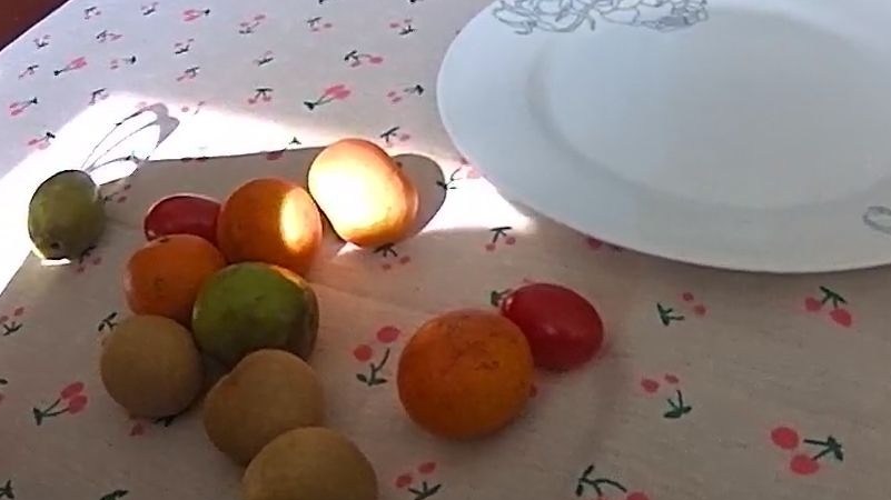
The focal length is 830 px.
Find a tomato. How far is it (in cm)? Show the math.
Pixel: (555, 319)
Edge pixels: (530, 284), (583, 364)
Size in the image = sqrt((583 - 530)^2 + (364 - 284)^2) = 96 px
Physical size: about 2.4 cm
Depth = focal length * physical size / size in the image = 830 * 2.4 / 96 = 20.8 cm
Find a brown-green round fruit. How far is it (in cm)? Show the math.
Pixel: (308, 485)
Edge pixels: (243, 490), (377, 490)
Size in the image = 377 - 243 = 134 px
Physical size: about 2.9 cm
Depth = focal length * physical size / size in the image = 830 * 2.9 / 134 = 18.0 cm
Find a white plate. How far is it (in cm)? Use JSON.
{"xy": [753, 113], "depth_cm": 25.3}
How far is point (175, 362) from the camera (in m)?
0.21
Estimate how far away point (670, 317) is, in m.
0.21
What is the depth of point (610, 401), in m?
0.19
